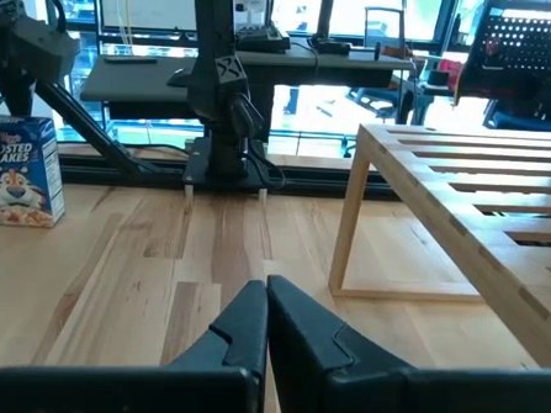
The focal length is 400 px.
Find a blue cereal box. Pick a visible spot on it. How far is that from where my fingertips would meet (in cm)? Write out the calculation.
Where the fingertips would meet: pixel (269, 289), depth ≈ 10.9 cm
Blue cereal box: pixel (21, 176), depth ≈ 44.8 cm
Ahead = object depth - fingertip depth = 44.8 - 10.9 = 33.9 cm
Right of the fingertips ≈ -24.6 cm
Down from the fingertips ≈ -6.8 cm
Distance = sqrt(ahead^2 + right^2 + down^2) = sqrt(33.9^2 + (-24.6)^2 + (-6.8)^2) = 42.4 cm
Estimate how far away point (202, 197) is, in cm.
58.1
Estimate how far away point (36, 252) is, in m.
0.43
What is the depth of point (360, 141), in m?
0.33
